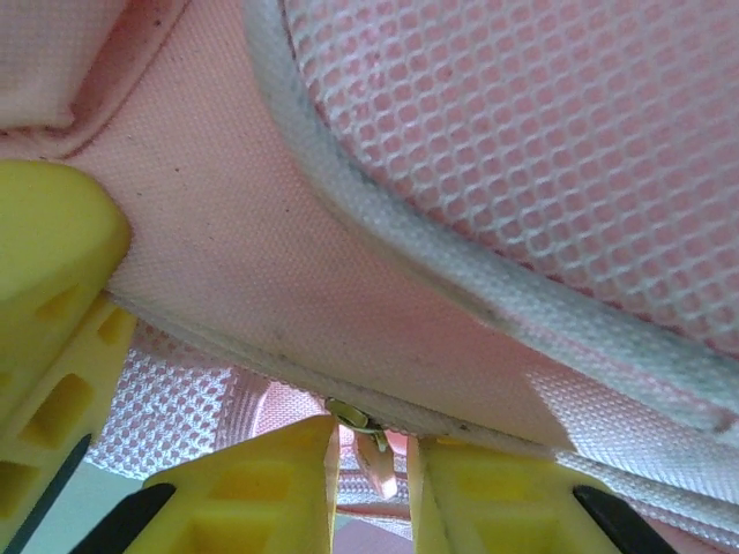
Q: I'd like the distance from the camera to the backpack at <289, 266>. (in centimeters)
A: ~6.8 cm
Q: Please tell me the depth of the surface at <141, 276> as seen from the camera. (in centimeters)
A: ~7.0 cm
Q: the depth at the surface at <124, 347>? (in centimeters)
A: ~8.1 cm
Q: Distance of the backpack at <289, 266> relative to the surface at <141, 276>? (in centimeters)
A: ~2.3 cm
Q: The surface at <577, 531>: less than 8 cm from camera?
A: Yes
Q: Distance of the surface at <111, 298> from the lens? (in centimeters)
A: ~7.0 cm
